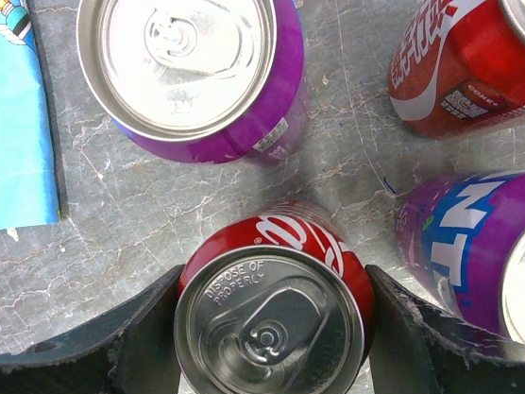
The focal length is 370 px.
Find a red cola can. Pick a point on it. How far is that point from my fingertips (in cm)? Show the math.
Where the fingertips would meet: pixel (276, 273), depth ≈ 14.9 cm
Red cola can: pixel (273, 320), depth ≈ 10.1 cm
Forward = object depth - fingertip depth = 10.1 - 14.9 = -4.8 cm
Right of the fingertips ≈ 0.0 cm
Down from the fingertips ≈ 0.7 cm
Straight-line distance = √(forward² + right² + down²) = √((-4.8)² + 0.0² + 0.7²) = 4.9 cm
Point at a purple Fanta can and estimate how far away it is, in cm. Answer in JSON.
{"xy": [489, 240], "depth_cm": 10.1}
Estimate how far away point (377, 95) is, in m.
0.199
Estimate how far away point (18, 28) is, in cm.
20.1
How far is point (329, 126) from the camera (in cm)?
20.3
